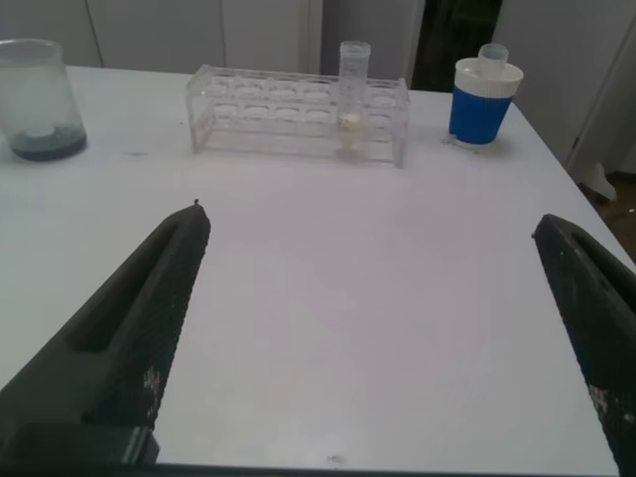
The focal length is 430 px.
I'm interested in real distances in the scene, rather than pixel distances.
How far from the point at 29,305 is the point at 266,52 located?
106.4cm

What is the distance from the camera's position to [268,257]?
362 mm

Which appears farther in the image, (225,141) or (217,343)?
(225,141)

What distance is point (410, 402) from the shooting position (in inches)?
10.48

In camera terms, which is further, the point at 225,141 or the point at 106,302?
the point at 225,141

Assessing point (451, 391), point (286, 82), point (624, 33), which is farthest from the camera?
point (624, 33)

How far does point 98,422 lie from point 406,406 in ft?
0.745

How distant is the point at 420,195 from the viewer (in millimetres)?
442

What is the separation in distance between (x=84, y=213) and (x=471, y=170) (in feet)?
1.317

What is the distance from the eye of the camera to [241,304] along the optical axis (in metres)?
0.323

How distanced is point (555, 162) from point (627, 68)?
123.7 centimetres

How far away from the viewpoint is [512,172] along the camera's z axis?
48.3 centimetres

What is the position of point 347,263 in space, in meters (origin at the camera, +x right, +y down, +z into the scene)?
(0.025, 0.021, 0.360)

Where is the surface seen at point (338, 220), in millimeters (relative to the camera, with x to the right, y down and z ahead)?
(20, -17, 403)

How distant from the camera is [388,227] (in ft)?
1.308

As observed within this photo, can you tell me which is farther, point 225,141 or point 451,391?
point 225,141

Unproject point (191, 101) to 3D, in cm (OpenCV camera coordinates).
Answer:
(-13.4, -14.6, 46.5)

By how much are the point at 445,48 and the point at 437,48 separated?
0.185 ft

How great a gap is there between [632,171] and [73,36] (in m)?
2.185

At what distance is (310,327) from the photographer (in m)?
0.308

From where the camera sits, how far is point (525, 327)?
1.023 feet

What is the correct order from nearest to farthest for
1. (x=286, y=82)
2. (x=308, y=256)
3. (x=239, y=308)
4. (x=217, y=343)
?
1. (x=217, y=343)
2. (x=239, y=308)
3. (x=308, y=256)
4. (x=286, y=82)

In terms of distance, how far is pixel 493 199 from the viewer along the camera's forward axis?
0.440 m
